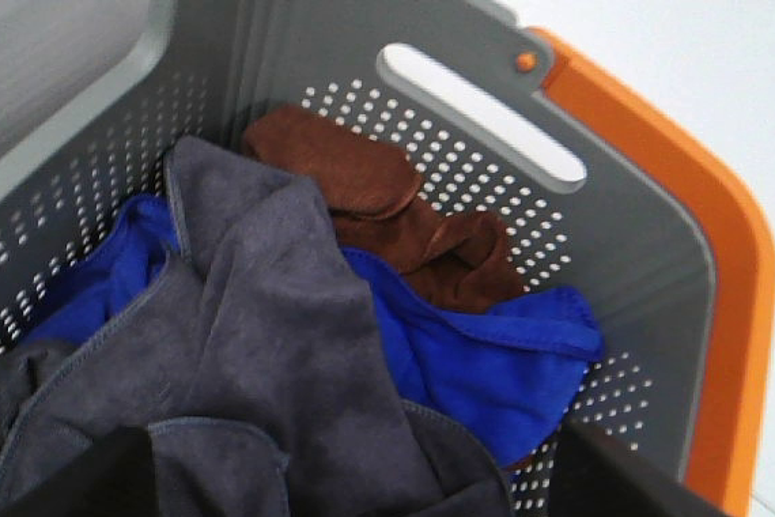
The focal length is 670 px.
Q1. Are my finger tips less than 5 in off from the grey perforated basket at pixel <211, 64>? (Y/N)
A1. N.

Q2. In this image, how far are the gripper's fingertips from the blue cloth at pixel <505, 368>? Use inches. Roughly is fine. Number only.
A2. 9

